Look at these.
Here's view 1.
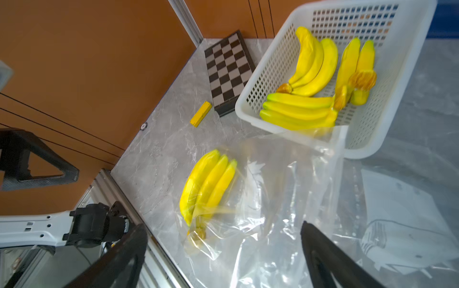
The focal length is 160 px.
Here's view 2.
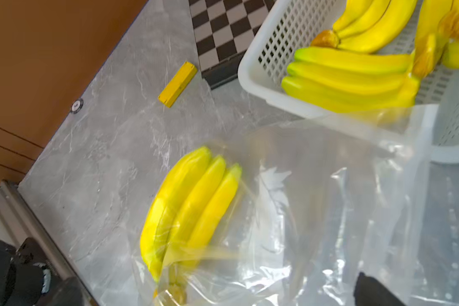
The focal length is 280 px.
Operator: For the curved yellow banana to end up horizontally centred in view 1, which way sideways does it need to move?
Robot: left
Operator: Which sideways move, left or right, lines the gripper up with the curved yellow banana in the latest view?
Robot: right
